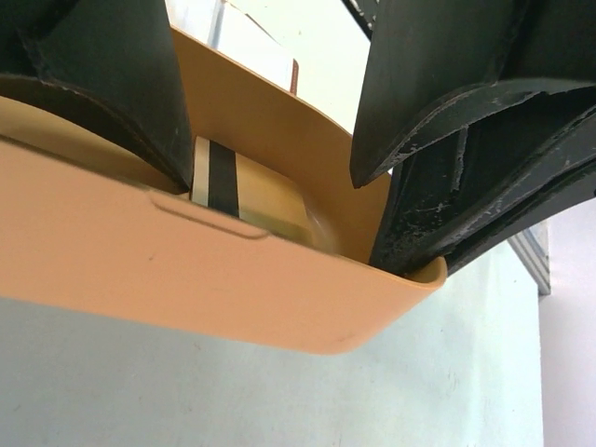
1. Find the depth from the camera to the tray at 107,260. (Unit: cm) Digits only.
9
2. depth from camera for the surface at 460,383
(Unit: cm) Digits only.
42
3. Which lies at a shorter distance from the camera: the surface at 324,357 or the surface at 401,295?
surface at 401,295
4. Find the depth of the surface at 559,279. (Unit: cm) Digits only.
75
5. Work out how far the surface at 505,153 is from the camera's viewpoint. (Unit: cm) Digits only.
14
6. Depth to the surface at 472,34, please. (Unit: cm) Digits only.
6
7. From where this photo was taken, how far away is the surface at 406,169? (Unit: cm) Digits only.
16
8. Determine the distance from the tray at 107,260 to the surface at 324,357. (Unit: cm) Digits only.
21
